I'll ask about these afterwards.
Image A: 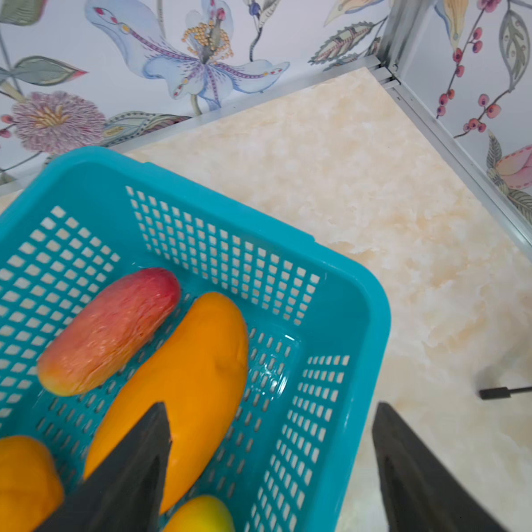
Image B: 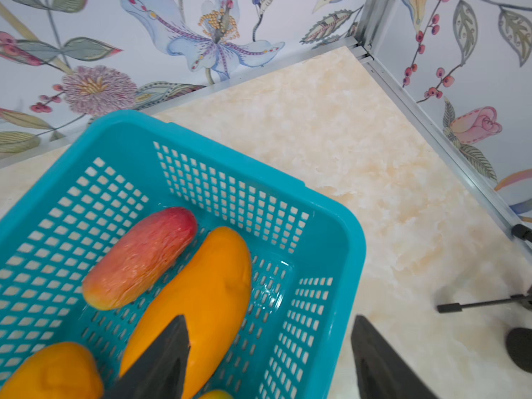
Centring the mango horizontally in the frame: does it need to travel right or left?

Right

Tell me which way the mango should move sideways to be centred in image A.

Right

